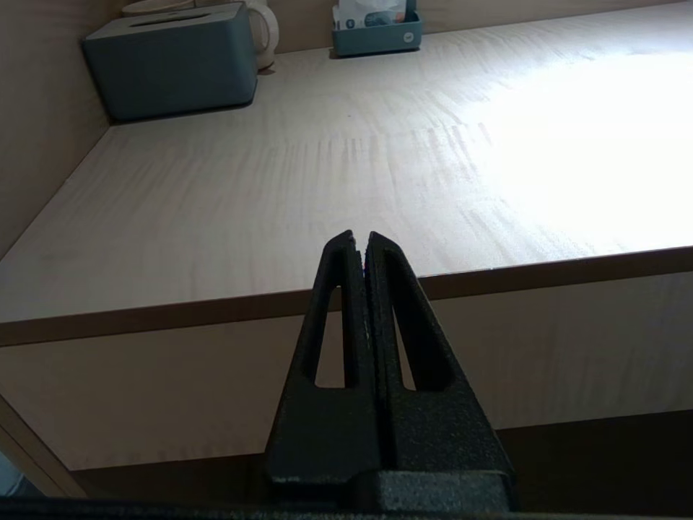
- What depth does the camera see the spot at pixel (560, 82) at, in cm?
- 49.6 cm
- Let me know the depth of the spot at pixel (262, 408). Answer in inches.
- 13.0 in
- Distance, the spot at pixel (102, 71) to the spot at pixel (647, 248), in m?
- 0.517 m
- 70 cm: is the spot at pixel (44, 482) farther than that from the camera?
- no
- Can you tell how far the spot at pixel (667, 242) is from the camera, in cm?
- 28.0 cm
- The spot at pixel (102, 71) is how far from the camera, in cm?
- 48.3 cm
